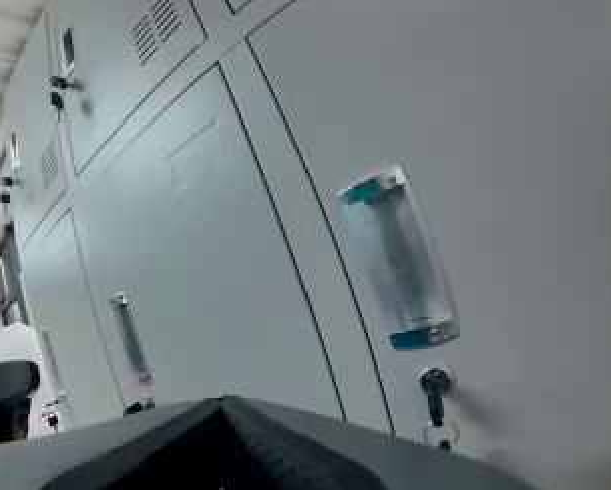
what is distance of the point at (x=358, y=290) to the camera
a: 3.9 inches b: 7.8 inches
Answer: b: 7.8 inches
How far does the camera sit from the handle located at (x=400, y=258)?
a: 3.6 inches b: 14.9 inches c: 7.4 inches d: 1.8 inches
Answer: c: 7.4 inches
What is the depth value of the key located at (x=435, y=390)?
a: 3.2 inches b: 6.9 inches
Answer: b: 6.9 inches
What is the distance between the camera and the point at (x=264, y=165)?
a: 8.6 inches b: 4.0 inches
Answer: a: 8.6 inches
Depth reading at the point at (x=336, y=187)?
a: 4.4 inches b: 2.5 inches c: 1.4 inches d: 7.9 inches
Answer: d: 7.9 inches
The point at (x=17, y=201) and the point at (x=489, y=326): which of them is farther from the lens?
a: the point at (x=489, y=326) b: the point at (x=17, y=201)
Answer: b: the point at (x=17, y=201)
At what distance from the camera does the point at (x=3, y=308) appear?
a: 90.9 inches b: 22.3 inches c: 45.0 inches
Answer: a: 90.9 inches
